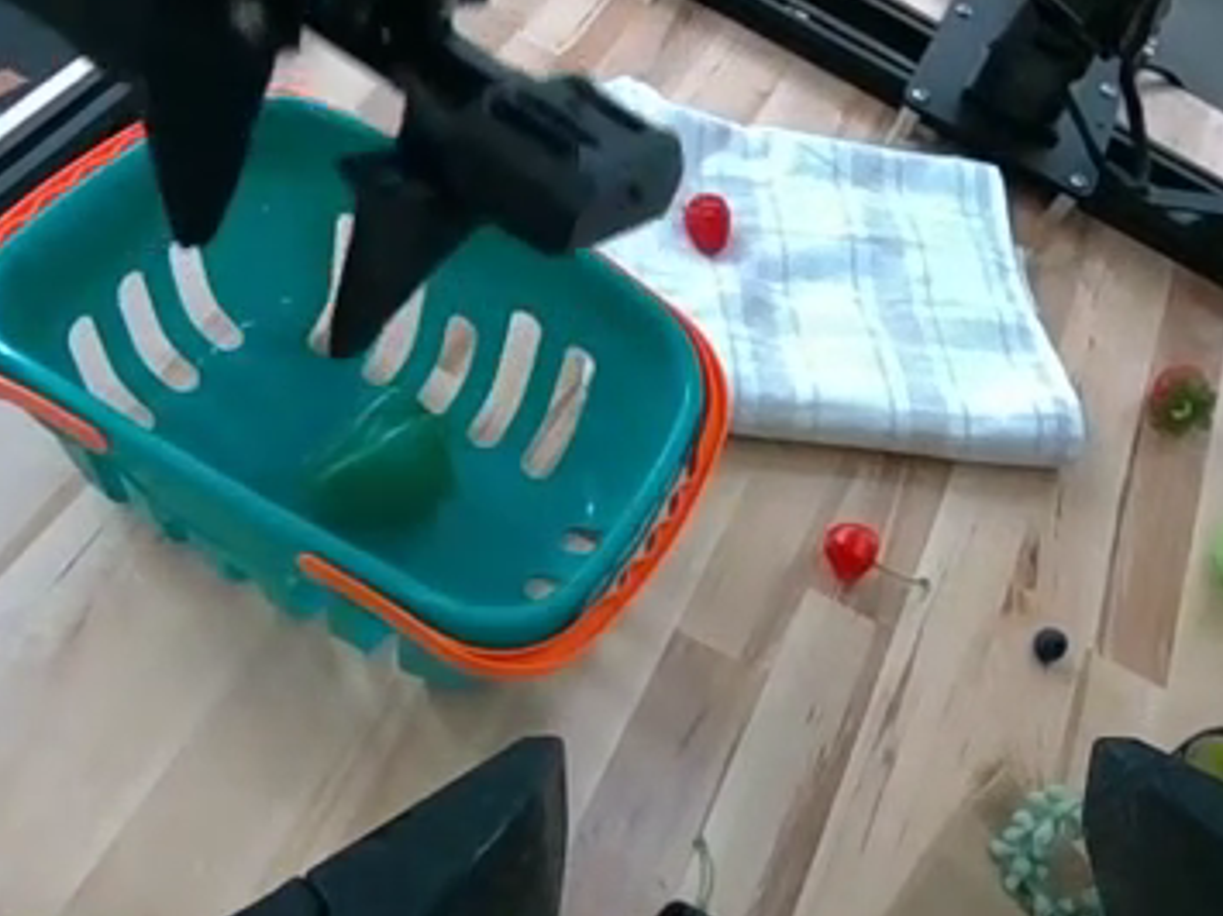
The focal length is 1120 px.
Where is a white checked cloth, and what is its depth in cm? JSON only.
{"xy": [859, 304], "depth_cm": 56.0}
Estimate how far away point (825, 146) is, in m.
0.599
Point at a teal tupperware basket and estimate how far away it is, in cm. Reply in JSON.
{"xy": [570, 466], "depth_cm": 46.9}
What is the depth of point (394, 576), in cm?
33.8
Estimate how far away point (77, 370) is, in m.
0.407
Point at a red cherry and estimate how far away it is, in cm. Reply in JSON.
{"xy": [707, 218], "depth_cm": 54.4}
